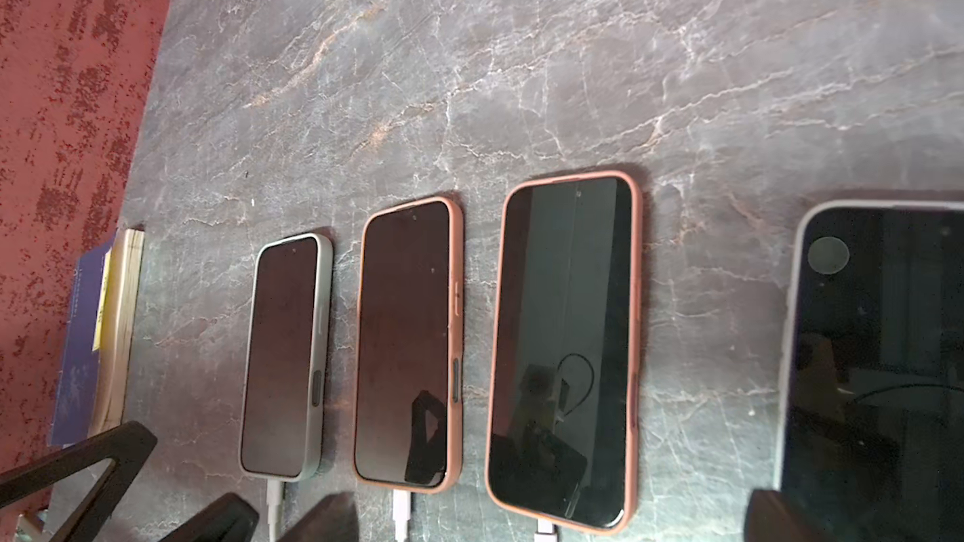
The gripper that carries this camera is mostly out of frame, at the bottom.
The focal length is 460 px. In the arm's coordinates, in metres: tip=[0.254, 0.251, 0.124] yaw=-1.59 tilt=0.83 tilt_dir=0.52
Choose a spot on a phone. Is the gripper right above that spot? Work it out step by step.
Phone: at (925, 341)
Spot straight below the gripper: (680, 447)
Gap right in the picture ≈ 0.086 m
Gap up in the picture ≈ 0.040 m
Picture right, in the arm's axes = (cos(yaw), sin(yaw)) = (cos(-1.59), sin(-1.59)) = (-0.019, -1.000)
Picture up, in the arm's axes = (-sin(yaw), cos(yaw)) = (1.000, -0.019)
Move = gap right × picture right + gap up × picture up = 0.086 × (-0.019, -1.000) + 0.040 × (1.000, -0.019) = (0.038, -0.087) m
Target = tip + move = (0.254, 0.251) + (0.038, -0.087) = (0.292, 0.164) m
Distance to move = √(0.038² + (-0.087)²) = 0.095 m
Lined up (within 0.02 m)? 0.095 ≥ 0.02, so no
